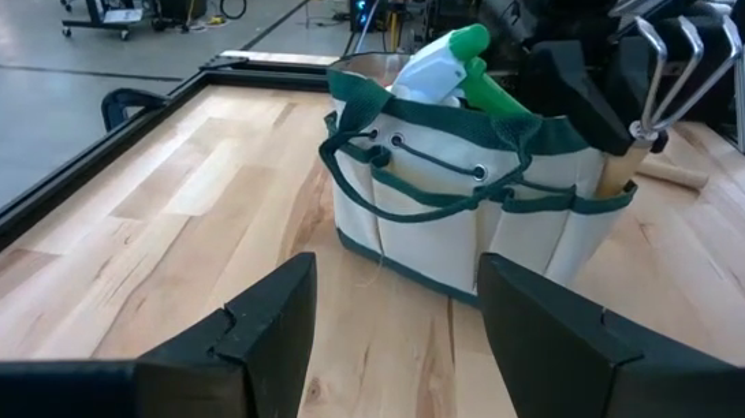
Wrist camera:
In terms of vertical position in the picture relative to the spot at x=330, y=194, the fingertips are further down.
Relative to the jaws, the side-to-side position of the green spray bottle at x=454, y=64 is 3.8cm right.
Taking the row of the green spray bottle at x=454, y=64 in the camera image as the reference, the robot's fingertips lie below it.
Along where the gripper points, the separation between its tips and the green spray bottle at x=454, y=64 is 13.9cm.
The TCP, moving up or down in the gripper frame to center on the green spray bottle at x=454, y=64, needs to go 4.0cm up.
